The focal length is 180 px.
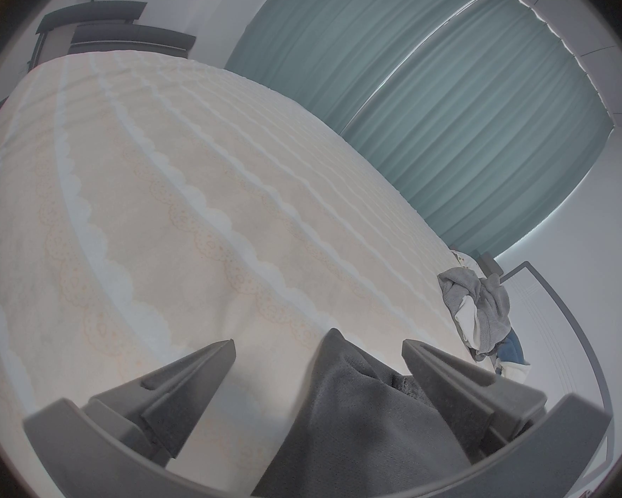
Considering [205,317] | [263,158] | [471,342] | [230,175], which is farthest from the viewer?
[471,342]

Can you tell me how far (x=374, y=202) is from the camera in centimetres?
43.8

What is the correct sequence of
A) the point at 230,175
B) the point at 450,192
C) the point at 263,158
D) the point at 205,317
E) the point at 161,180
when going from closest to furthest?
the point at 205,317 → the point at 161,180 → the point at 230,175 → the point at 263,158 → the point at 450,192

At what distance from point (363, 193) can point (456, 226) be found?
4.522ft

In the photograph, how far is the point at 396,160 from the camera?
50.07 inches

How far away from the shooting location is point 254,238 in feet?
0.45

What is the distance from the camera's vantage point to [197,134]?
17.5 centimetres

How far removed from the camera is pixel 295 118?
0.57 meters

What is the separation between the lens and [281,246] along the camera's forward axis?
0.15 m

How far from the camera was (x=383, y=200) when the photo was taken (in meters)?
0.54

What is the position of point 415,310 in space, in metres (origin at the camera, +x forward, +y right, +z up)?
(0.224, 0.145, -0.084)

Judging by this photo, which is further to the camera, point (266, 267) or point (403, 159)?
point (403, 159)

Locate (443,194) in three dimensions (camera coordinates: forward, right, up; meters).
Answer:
(1.219, 1.044, 0.440)

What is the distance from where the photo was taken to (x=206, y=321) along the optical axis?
3.30 inches

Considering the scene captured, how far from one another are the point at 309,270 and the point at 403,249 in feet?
0.92

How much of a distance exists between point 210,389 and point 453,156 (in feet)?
5.51

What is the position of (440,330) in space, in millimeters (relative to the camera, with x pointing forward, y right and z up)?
(239, 209, -130)

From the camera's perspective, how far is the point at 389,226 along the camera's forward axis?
0.39 m

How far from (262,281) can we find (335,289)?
0.222ft

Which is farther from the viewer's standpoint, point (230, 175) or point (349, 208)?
point (349, 208)

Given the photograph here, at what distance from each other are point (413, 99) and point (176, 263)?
166.9cm

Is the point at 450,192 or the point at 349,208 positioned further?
the point at 450,192

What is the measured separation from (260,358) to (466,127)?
5.661 ft
